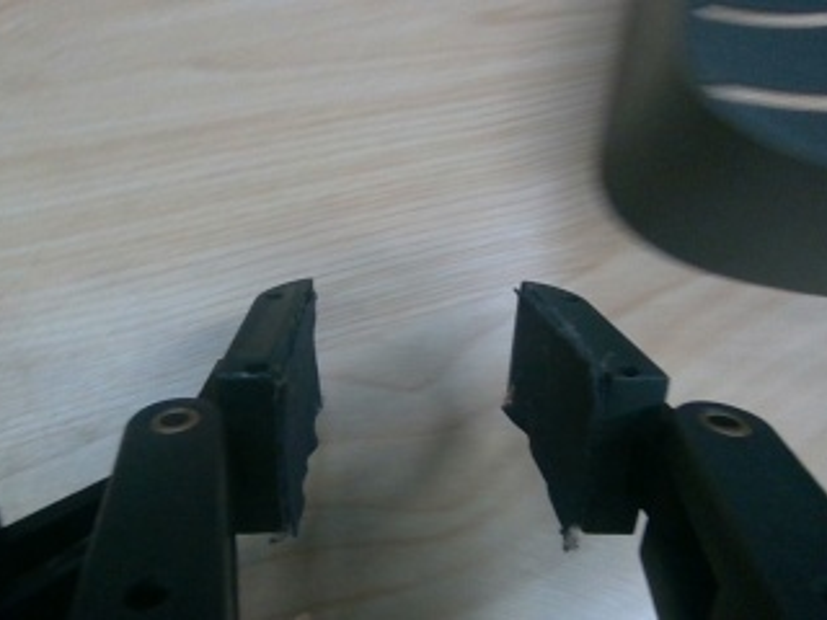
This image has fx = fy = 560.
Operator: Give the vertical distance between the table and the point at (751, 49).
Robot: Around 0 mm
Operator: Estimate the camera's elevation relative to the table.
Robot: Around 107 mm
